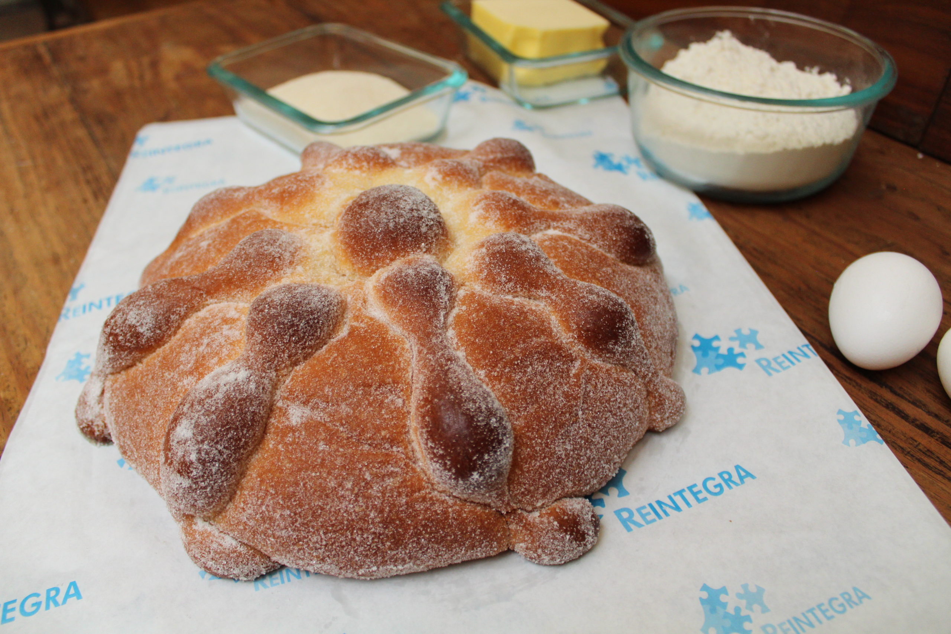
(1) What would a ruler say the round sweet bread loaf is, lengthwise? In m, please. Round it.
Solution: 0.24
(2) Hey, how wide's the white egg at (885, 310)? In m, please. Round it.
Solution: 0.05
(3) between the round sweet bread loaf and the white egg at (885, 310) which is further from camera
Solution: white egg
